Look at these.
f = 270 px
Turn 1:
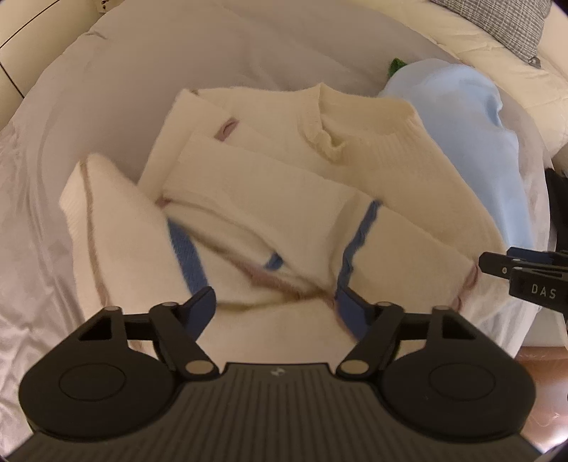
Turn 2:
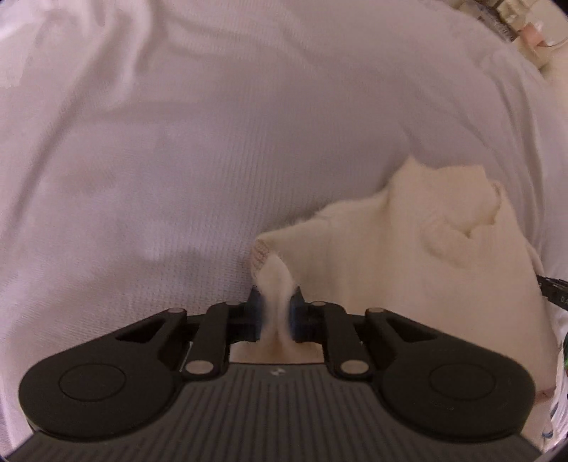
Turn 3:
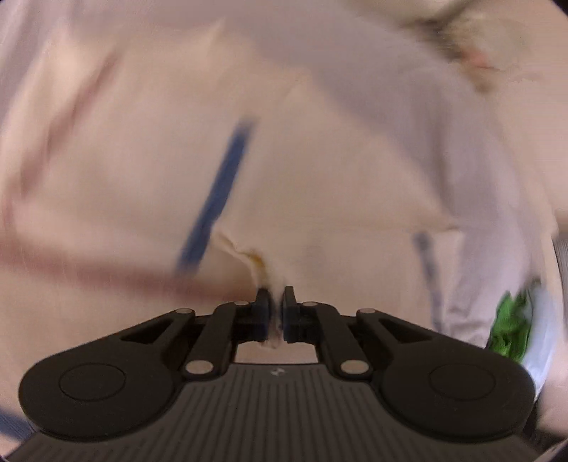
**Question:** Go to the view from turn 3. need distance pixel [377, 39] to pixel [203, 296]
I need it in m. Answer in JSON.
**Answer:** {"answer_m": 0.88}

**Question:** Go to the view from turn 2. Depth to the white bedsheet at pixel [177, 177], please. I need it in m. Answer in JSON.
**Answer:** {"answer_m": 0.15}

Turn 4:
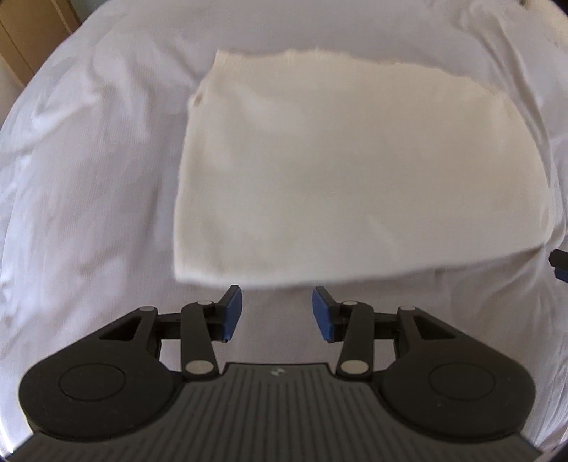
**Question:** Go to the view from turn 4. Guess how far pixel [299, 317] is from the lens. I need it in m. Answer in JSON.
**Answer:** {"answer_m": 0.19}

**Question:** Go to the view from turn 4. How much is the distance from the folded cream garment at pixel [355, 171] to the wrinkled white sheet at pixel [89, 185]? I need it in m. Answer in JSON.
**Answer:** {"answer_m": 0.28}

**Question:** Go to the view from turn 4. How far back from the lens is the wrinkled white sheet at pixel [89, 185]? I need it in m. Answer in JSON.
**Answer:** {"answer_m": 0.23}

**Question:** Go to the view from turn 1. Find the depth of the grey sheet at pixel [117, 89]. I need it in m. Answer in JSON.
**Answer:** {"answer_m": 0.35}

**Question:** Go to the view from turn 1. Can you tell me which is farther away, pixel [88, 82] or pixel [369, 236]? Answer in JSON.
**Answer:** {"answer": "pixel [88, 82]"}

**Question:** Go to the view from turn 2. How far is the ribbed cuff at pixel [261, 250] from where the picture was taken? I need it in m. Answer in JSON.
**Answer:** {"answer_m": 0.15}

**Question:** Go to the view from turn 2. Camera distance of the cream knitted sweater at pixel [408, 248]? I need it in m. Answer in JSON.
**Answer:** {"answer_m": 0.17}

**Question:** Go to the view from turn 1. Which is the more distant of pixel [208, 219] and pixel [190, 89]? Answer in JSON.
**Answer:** {"answer": "pixel [190, 89]"}

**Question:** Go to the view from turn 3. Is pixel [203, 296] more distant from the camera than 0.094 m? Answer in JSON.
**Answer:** {"answer": true}

